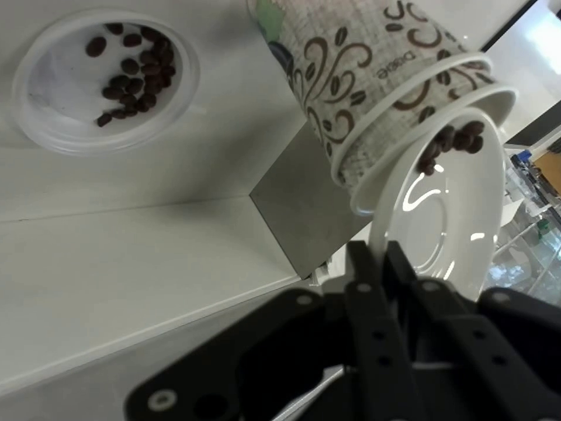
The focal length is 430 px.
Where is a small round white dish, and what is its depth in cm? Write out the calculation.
Location: (62, 78)
Edges: (13, 82), (198, 82)
Span in pixels = 198 - 13 = 185 px
Actual span ≈ 9.2 cm
Distance = focal length * actual span / span in pixels = 430 * 9.2 / 185 = 21.4 cm
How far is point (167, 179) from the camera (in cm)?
34.6
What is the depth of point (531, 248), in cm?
109.8
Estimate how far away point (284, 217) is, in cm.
42.5
